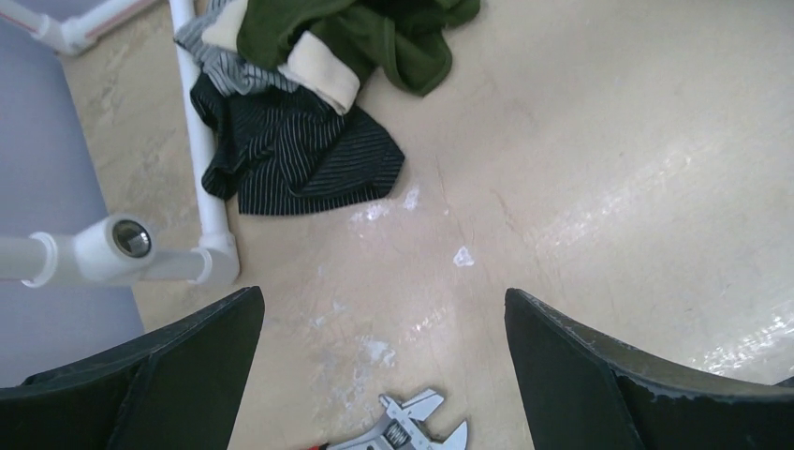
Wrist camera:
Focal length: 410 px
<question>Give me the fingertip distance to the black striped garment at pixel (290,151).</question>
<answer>26.2 cm</answer>
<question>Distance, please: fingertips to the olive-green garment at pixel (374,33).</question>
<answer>26.5 cm</answer>
